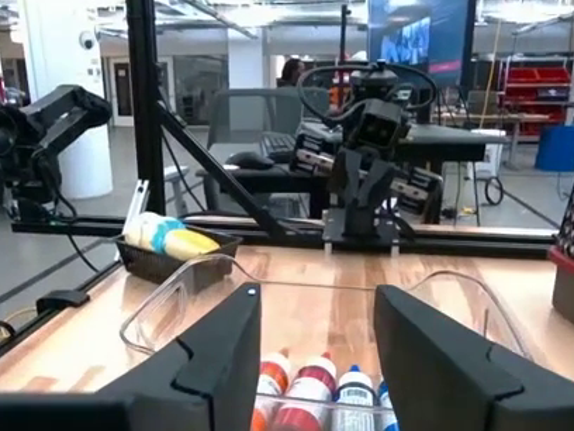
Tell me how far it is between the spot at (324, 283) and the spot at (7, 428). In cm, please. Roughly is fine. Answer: Roughly 61 cm.
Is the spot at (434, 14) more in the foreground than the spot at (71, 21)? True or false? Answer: true
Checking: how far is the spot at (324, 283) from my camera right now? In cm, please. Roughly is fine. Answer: Roughly 64 cm from the viewpoint.
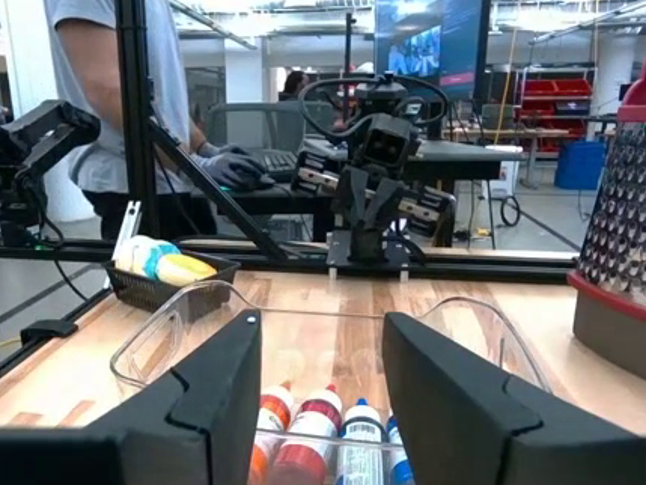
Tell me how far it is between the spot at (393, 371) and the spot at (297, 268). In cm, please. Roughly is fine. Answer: Roughly 69 cm.
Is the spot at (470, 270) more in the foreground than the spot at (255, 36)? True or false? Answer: true
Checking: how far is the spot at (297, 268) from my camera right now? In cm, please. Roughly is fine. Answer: Roughly 78 cm from the viewpoint.
